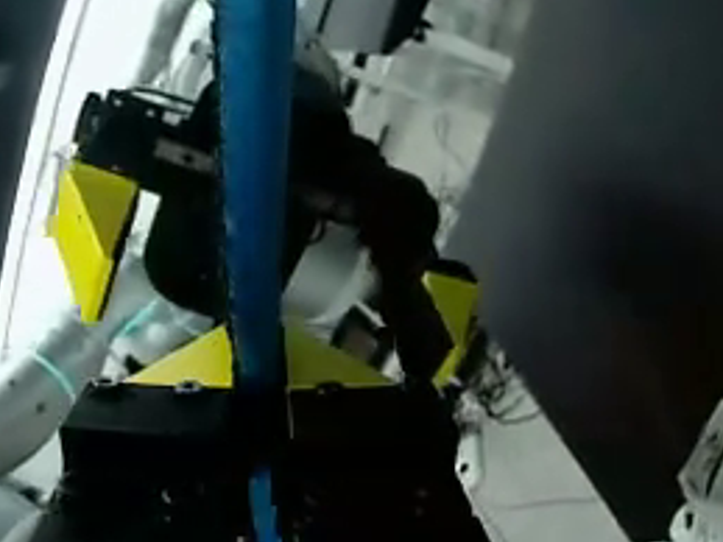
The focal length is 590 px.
**Question:** From the camera's viewpoint, is point column 18, row 453 closer in than point column 210, row 291?
**Answer:** No.

**Question:** Am I right that point column 450, row 121 is closer to the camera than point column 523, row 118, or not?
**Answer:** No.

**Question:** What's the distance between point column 562, row 434 and point column 210, row 291 in cm?
**Answer:** About 36.1 centimetres.

